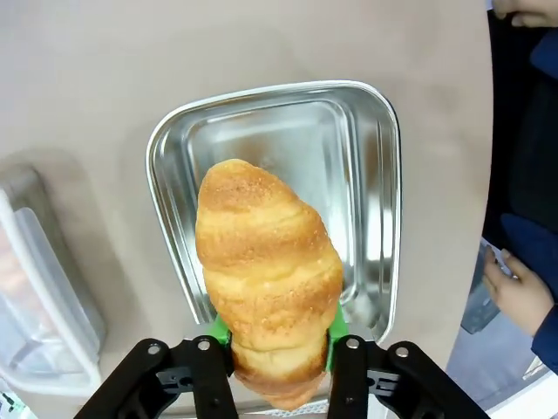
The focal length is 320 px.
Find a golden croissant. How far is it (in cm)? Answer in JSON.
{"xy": [266, 275], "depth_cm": 9.9}
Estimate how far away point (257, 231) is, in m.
0.10
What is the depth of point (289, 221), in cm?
10.0
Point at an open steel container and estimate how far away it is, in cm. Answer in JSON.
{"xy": [366, 219], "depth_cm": 20.7}
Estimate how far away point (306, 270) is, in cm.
10.2
